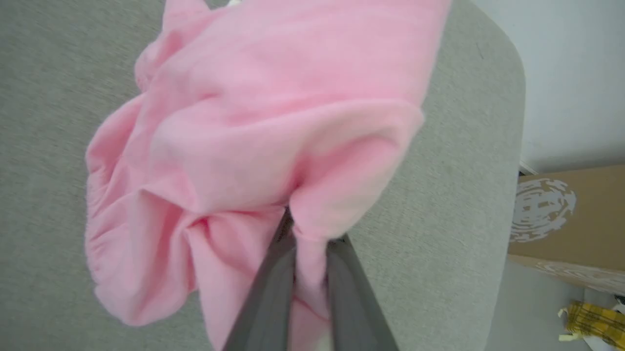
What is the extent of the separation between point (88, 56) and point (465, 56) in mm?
341

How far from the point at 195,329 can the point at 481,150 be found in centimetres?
29.9

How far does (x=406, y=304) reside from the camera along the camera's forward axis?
0.670ft

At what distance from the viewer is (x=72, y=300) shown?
12.7cm

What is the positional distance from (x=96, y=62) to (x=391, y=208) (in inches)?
8.97

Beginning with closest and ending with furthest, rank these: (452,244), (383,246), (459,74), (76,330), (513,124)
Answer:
(76,330), (383,246), (452,244), (459,74), (513,124)

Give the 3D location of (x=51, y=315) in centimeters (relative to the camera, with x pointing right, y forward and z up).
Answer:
(-14.2, 12.3, -7.7)

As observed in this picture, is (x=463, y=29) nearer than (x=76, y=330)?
No

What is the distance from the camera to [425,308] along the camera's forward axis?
0.211 metres

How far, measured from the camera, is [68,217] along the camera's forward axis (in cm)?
13.0

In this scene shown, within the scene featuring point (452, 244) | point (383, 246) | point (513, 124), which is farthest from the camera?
point (513, 124)

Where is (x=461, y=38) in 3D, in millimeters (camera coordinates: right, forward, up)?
(175, 273, 159)

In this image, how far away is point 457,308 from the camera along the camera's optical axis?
8.81 inches

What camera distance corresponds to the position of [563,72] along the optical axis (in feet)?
1.429

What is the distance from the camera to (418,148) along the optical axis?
0.217 m

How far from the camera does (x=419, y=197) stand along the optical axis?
21.6 centimetres

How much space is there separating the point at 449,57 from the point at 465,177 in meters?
0.131

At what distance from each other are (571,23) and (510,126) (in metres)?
0.270

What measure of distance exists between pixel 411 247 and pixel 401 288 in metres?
0.036

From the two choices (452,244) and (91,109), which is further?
(452,244)

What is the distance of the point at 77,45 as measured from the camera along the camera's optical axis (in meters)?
0.132

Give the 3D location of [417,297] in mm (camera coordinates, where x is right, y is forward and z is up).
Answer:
(93, 209, -108)
